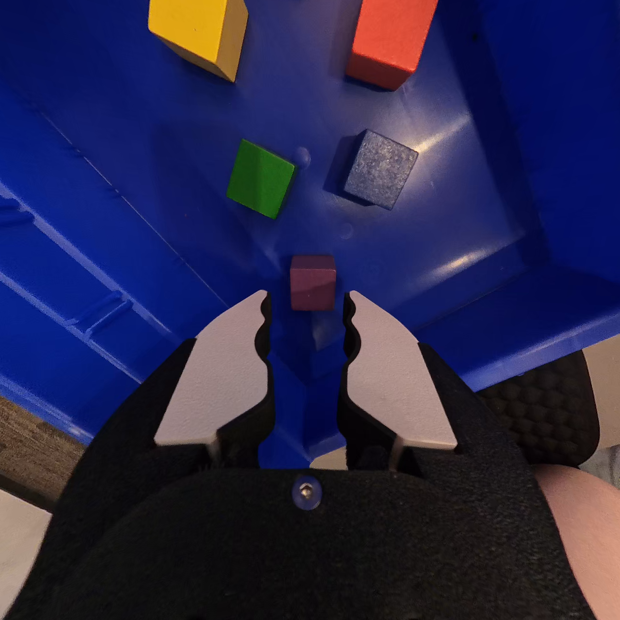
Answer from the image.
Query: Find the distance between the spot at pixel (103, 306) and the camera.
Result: roughly 0.109 m
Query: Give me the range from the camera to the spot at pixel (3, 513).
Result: roughly 1.518 m
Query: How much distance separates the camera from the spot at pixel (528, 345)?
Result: roughly 0.132 m
